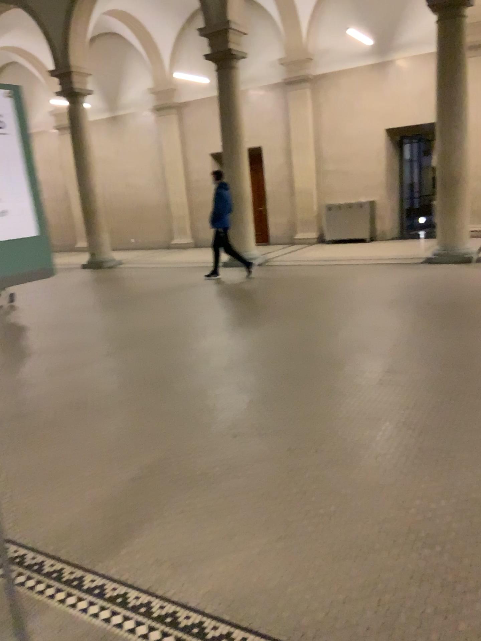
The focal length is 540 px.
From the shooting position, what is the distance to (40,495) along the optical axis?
297cm

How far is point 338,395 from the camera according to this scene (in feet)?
13.0

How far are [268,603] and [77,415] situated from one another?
2.42 meters

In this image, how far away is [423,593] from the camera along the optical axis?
6.71 feet

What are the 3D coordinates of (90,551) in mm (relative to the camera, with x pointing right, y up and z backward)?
(-684, -1090, -2459)

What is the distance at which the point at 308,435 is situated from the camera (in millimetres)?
3393

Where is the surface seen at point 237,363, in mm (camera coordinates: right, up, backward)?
(-12, -450, -4855)

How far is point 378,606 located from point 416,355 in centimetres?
290

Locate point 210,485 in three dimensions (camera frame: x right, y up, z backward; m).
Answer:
(-0.16, -0.94, -2.91)

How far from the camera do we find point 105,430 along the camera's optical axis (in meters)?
3.74

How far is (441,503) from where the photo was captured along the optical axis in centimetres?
257

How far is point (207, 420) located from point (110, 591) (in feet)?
5.35

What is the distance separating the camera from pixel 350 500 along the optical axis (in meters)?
2.66

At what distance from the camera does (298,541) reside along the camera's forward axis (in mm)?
2396

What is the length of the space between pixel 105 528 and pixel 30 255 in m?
1.90

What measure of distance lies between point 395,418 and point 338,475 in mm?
811

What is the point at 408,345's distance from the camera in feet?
16.1
